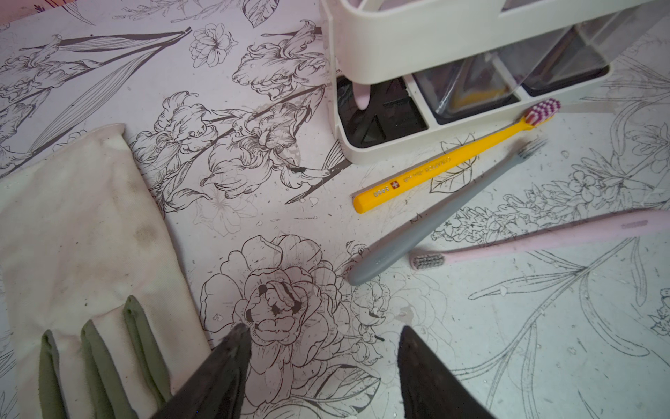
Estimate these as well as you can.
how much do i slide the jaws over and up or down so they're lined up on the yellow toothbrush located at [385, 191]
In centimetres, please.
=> Aiming the tool tip at the yellow toothbrush located at [385, 191] without moving forward requires 4.8 centimeters to the right and 1.4 centimeters up.
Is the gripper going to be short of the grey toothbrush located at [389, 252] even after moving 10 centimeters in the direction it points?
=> Nope.
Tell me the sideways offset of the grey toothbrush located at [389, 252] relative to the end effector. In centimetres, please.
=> The left-right offset of the grey toothbrush located at [389, 252] with respect to the end effector is 4.7 centimeters to the right.
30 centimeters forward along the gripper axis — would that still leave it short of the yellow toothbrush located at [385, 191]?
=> Nope.
